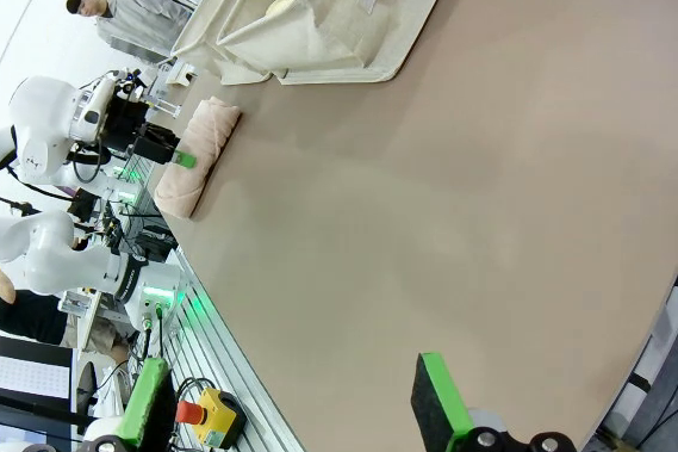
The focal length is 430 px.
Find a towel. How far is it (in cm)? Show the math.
Pixel: (179, 190)
Edge pixels: (167, 214), (223, 102)
Span in the image = √((223 − 167)² + (214 − 102)²) = 125 px
Physical span ≈ 21.6 cm
Depth = focal length × physical span / span in the image = 430 × 21.6 / 125 = 74.3 cm
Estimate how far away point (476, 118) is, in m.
0.301
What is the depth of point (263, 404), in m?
0.651
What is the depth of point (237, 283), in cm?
52.4
